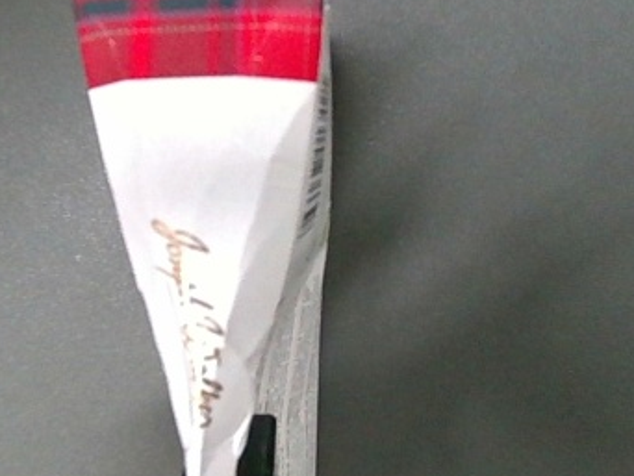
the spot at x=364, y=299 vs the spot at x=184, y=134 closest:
spot at x=184, y=134
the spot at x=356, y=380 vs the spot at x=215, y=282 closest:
spot at x=215, y=282
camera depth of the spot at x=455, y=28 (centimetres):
21.5
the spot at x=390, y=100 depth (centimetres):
21.7
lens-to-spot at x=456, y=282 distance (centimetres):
22.3
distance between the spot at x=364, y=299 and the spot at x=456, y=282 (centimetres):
2.9
